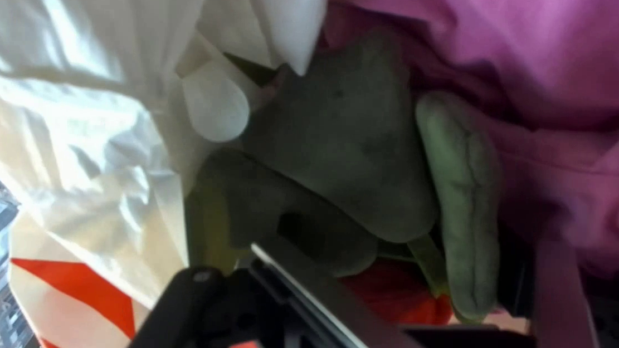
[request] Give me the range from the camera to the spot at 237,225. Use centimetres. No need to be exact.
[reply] Roughly 13 centimetres.
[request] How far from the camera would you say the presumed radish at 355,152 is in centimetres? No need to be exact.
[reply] Roughly 12 centimetres.
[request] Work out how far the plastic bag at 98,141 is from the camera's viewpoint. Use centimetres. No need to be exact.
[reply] Roughly 12 centimetres.
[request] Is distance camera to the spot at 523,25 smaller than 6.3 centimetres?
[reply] No.
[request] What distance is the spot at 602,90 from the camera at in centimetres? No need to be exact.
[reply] Roughly 10 centimetres.
